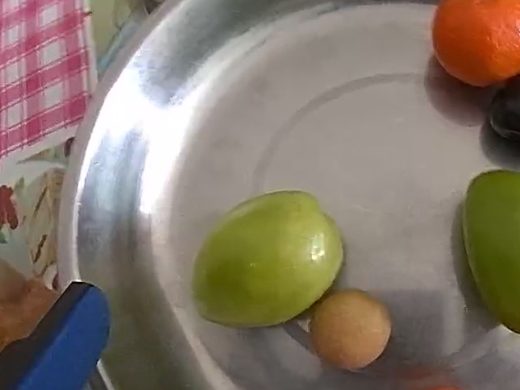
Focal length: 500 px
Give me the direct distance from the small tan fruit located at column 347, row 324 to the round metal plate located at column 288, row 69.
4.2 in
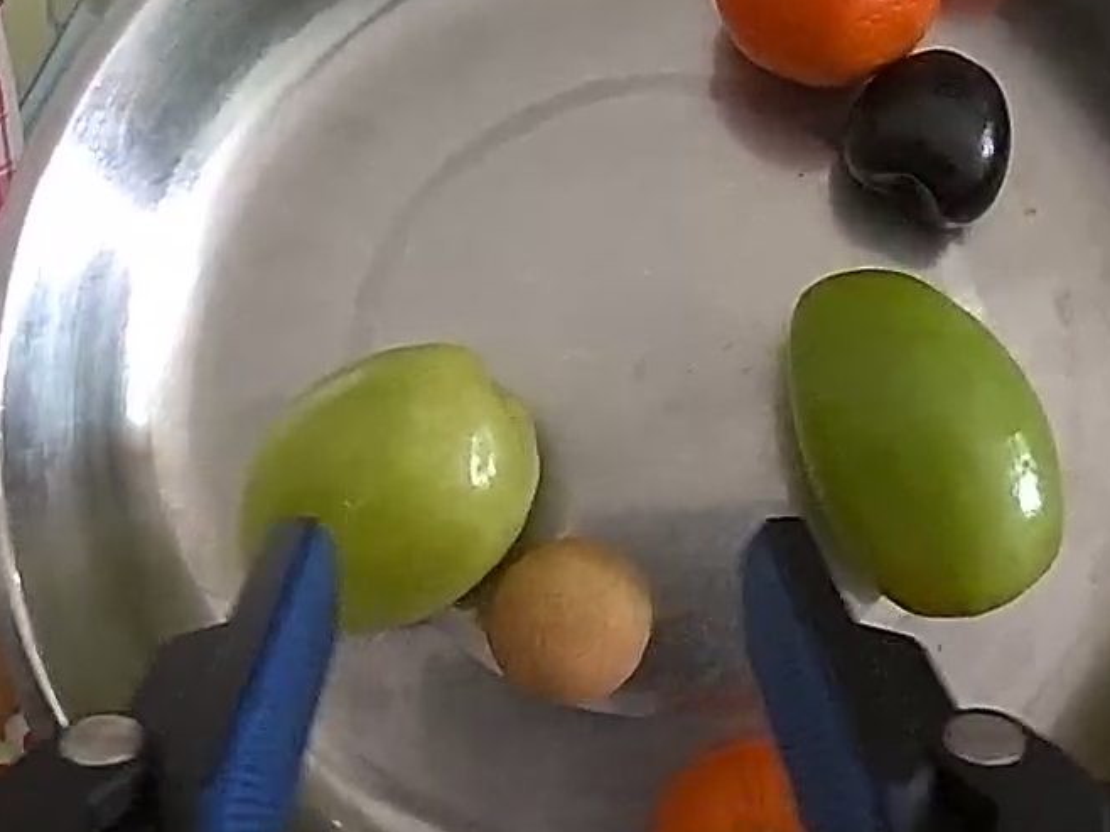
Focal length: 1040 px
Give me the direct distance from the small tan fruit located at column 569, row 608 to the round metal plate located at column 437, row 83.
4.1 in
